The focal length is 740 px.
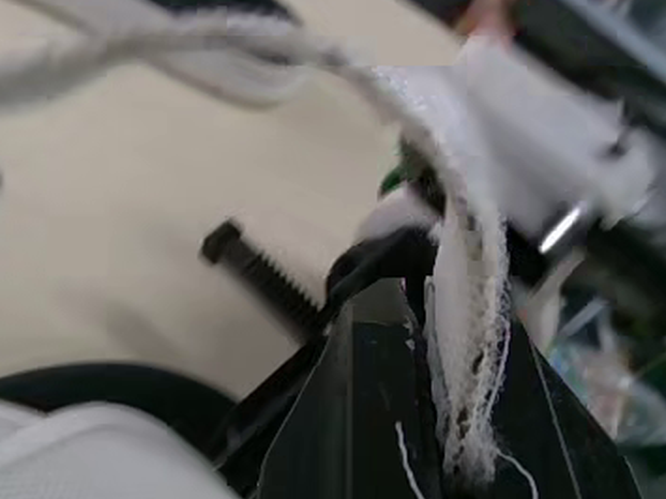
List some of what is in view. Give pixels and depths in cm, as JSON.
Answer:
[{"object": "white woven strap", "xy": [469, 248], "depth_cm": 6.9}]

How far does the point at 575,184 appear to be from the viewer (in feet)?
0.470

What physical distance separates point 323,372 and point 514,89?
0.326 feet

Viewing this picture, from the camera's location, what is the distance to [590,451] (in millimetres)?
64

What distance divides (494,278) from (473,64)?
97 mm

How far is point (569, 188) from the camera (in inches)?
5.65

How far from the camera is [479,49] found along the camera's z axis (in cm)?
15.4

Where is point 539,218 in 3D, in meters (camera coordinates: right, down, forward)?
(0.041, -0.006, 0.146)

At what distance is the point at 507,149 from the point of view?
0.149 metres

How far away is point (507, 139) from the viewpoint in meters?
0.148

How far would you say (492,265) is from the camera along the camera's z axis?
0.220 ft

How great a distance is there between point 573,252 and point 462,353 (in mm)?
92

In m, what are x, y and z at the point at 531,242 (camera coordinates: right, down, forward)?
(0.040, -0.001, 0.146)

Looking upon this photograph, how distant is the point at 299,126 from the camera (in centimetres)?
36.5
